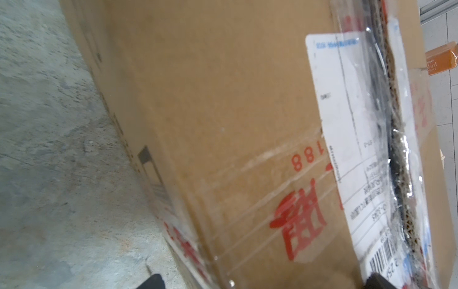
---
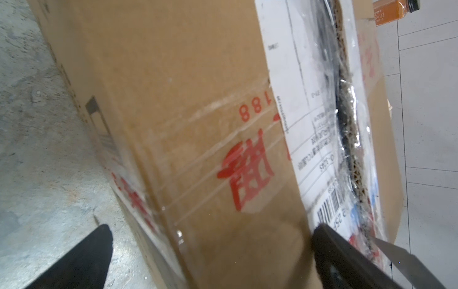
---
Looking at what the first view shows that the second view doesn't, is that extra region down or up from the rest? Up
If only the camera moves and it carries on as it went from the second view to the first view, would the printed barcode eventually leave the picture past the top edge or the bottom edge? The bottom edge
